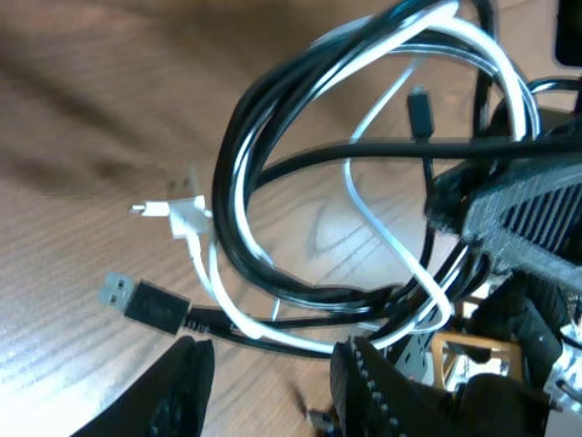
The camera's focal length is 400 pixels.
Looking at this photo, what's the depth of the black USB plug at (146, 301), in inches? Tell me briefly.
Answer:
5.6 in from the camera.
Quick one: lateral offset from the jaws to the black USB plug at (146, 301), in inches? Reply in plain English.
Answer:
For the black USB plug at (146, 301): 1.8 in to the left.
